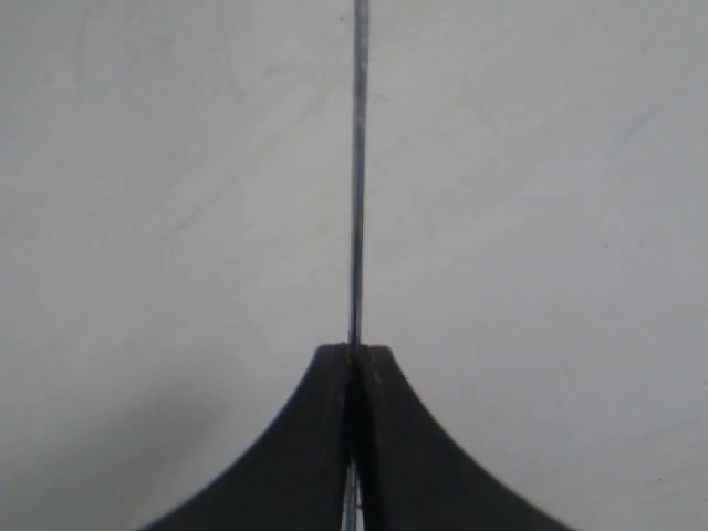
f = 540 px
Input: Range to the surface at column 129, row 101?
A: 25.2 centimetres B: 15.5 centimetres C: 41.1 centimetres
Output: B
Input: What's the camera's distance to the surface at column 368, row 179?
A: 15.0 centimetres B: 30.1 centimetres C: 60.6 centimetres
Output: A
Input: So how far away from us is the surface at column 406, row 226 in this picture?
A: 8.2 centimetres B: 28.5 centimetres C: 15.3 centimetres D: 53.1 centimetres
Output: C
